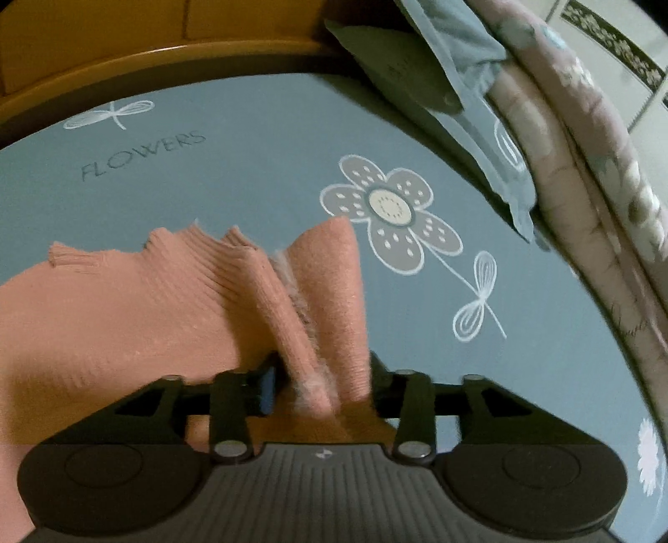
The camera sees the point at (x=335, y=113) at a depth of 371 mm.
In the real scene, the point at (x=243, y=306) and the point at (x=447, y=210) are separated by 266 mm, point to point.
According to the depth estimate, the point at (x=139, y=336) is 130 mm from the camera.
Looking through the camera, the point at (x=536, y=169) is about 348 mm away.
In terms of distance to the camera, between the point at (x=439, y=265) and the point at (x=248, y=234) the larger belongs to the point at (x=439, y=265).
